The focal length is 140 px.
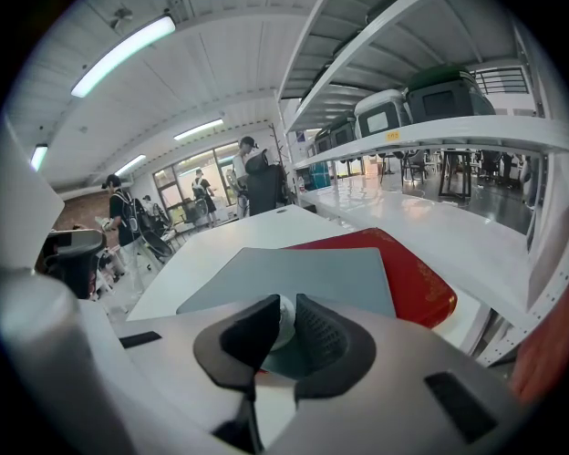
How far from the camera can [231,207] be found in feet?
16.339

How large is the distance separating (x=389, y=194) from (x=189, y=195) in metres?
5.986

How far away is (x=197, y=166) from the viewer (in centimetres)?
445.0

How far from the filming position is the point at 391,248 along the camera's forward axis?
0.557ft

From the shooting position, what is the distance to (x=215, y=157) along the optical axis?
176.54 inches

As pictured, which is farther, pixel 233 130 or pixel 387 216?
pixel 233 130

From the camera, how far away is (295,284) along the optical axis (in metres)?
0.151

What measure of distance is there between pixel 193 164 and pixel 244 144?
4062mm

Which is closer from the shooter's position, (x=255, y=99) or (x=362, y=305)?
(x=362, y=305)

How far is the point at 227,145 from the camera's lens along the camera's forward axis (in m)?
4.429

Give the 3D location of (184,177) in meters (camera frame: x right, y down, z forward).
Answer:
(-3.812, -1.905, 4.462)

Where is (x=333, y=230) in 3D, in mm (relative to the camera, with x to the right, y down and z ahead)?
(152, 9, 416)

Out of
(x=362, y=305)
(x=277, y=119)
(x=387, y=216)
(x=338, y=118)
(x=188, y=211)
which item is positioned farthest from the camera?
(x=188, y=211)

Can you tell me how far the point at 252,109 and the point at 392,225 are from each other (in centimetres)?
444.0

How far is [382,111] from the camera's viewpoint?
452 mm

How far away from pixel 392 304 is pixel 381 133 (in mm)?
579

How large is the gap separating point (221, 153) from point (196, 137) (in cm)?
104.8

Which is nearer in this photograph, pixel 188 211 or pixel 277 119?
pixel 277 119

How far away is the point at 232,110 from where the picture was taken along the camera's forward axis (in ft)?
9.489

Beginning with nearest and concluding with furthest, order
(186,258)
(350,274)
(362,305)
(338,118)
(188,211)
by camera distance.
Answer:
1. (362,305)
2. (350,274)
3. (186,258)
4. (338,118)
5. (188,211)

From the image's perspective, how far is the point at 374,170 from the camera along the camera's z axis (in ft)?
17.938

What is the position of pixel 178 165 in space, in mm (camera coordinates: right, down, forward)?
(-4033, -2341, 4251)

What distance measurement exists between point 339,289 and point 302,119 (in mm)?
1528
